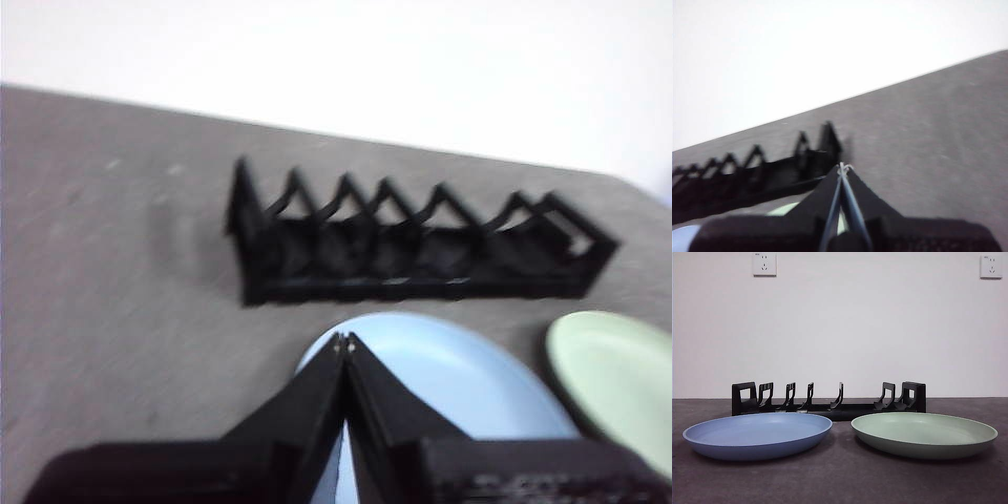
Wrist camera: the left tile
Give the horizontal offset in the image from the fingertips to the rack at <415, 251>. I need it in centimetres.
right by 6.6 cm
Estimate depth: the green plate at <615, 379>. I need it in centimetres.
43.7 cm
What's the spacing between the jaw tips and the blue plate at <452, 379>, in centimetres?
27.2 cm
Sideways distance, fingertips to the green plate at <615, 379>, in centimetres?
right by 24.7 cm
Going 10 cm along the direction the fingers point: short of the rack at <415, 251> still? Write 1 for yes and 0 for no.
1
